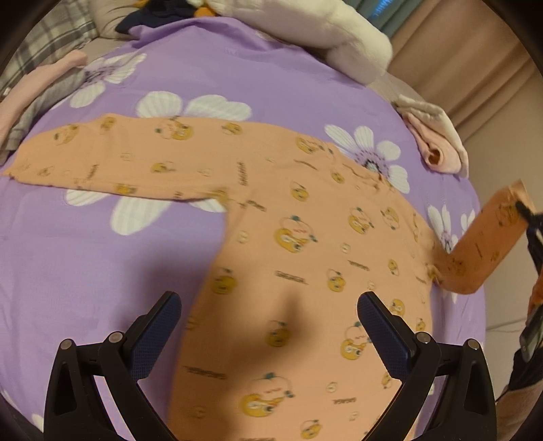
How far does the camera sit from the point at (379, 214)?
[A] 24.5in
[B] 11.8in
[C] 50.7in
[B] 11.8in
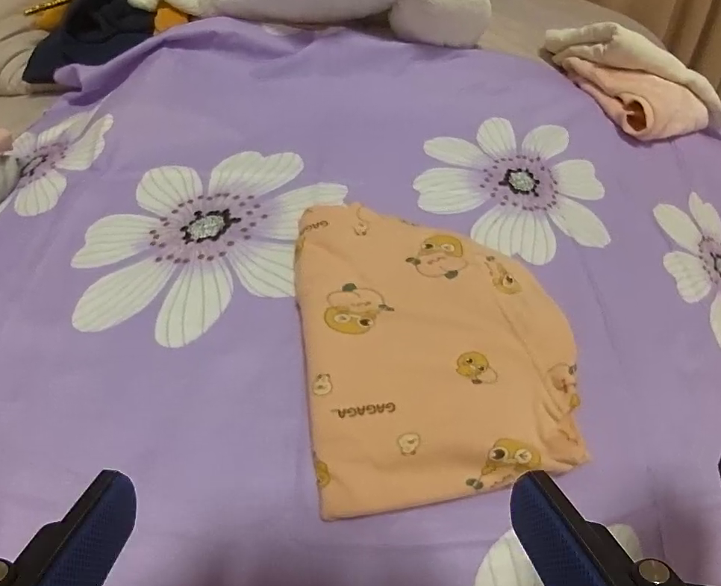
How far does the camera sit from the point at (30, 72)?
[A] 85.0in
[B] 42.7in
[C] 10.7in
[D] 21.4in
[D] 21.4in
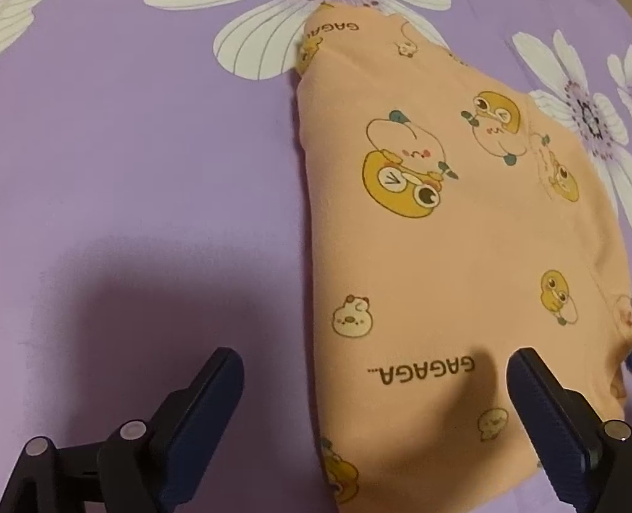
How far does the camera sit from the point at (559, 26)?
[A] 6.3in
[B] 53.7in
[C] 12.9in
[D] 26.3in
[C] 12.9in
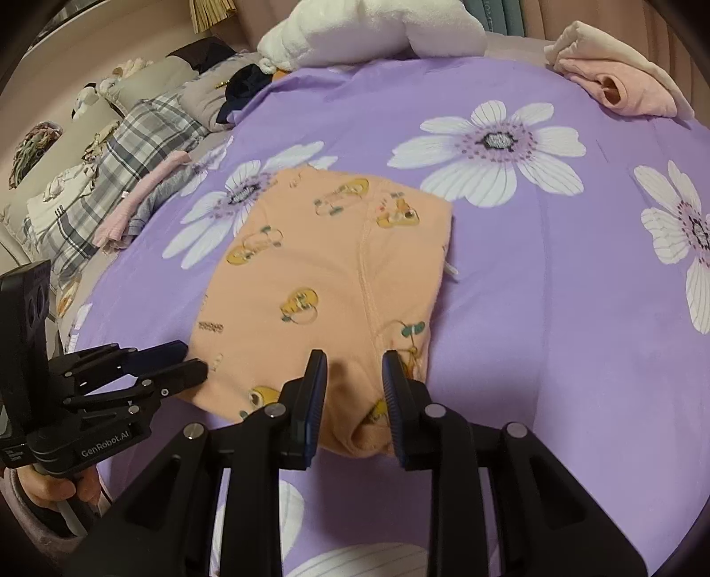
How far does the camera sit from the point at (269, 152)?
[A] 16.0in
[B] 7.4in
[A] 16.0in
